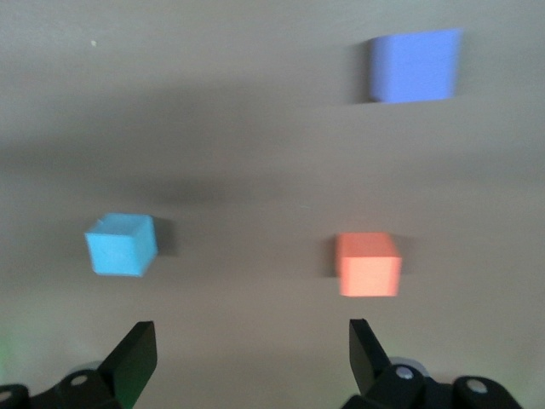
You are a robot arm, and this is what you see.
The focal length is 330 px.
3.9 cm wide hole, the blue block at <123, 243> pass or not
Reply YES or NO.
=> NO
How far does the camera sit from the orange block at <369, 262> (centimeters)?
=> That's 40.5 cm.
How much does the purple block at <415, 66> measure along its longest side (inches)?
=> About 3.3 in.
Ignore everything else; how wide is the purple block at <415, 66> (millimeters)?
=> Looks like 59 mm.
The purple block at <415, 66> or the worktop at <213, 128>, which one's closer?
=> The purple block sits closer.
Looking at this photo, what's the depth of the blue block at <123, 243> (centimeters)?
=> Close to 40.4 cm.
